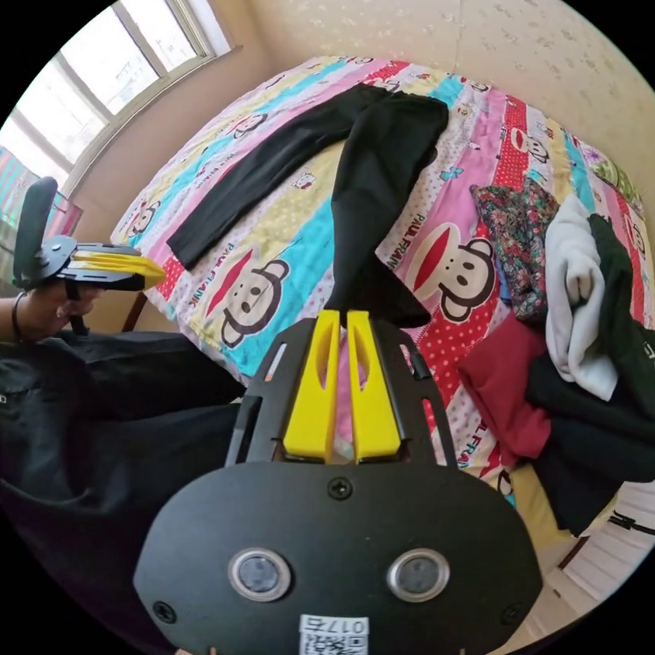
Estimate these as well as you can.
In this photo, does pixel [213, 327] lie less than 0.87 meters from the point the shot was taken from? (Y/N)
Y
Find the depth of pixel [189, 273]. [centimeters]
42.9 centimeters
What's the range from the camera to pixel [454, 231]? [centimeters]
34.6 centimeters
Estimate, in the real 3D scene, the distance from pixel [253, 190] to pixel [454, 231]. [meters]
0.449 meters
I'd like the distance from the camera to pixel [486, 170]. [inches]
14.0 inches
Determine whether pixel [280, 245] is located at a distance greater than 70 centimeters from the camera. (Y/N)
N
